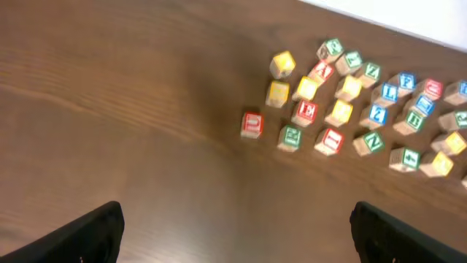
- Does a 1 cm opening suffice to grasp the yellow cube at (307, 88) across its width?
= No
